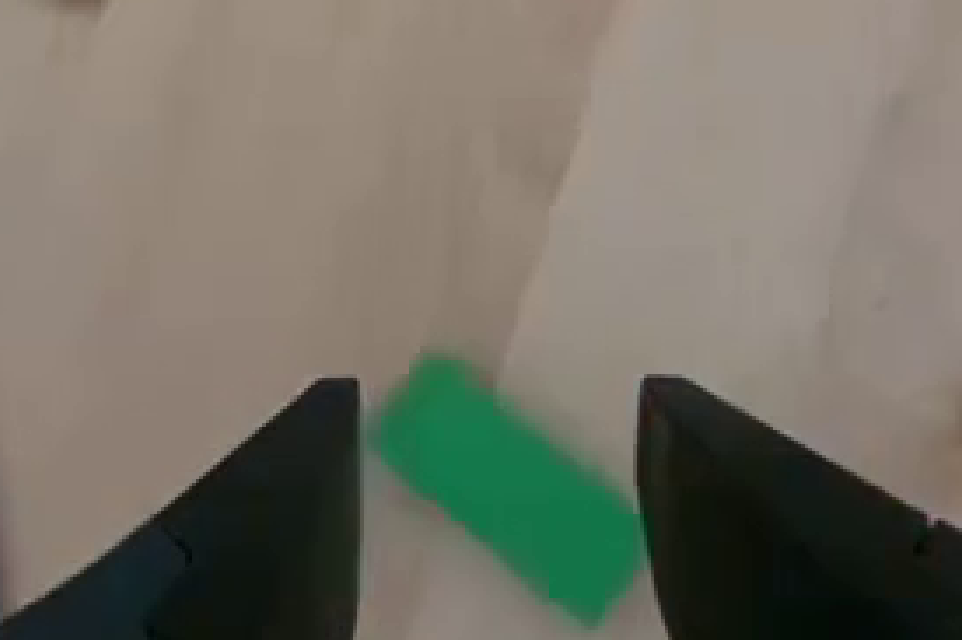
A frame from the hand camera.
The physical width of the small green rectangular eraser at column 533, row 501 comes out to 0.019 m.
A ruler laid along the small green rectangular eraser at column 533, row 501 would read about 0.048 m.
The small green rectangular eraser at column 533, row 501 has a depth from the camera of 0.183 m.
